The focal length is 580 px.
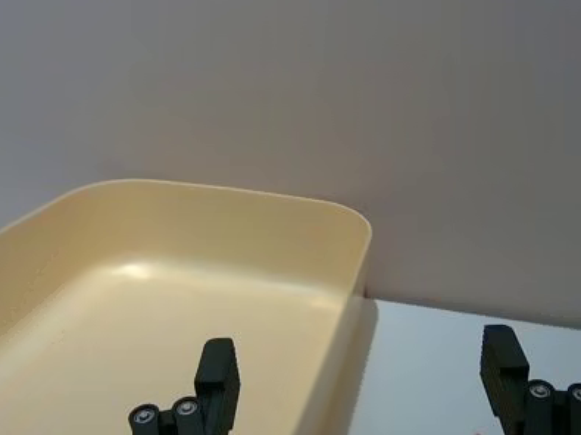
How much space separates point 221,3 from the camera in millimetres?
416

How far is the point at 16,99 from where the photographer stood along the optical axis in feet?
1.680

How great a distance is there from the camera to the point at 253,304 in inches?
18.58

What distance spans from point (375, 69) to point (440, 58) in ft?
0.148

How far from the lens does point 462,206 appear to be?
0.422m

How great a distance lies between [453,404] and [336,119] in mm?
216

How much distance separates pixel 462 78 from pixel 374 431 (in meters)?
0.237

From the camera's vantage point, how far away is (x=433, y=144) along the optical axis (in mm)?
410

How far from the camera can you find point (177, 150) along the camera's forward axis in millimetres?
484

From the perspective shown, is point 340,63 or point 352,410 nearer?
point 352,410

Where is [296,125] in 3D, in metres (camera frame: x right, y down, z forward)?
(0.005, -0.069, 0.439)

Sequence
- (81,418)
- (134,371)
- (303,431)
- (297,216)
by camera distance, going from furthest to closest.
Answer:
1. (297,216)
2. (134,371)
3. (81,418)
4. (303,431)

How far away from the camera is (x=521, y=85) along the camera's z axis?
14.64 inches

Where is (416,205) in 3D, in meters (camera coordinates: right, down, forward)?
(0.097, -0.009, 0.435)

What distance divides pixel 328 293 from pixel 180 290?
125 millimetres

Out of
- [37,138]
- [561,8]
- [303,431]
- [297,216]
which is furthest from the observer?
[37,138]

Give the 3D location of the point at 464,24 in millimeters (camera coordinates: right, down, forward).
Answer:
(113, -125, 367)

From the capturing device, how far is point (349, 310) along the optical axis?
0.359 meters

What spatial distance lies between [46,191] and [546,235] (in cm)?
43.3

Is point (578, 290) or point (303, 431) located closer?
point (303, 431)

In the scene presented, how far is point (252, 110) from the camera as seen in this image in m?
0.446

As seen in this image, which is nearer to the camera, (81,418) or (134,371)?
(81,418)

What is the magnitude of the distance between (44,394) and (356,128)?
0.279 m
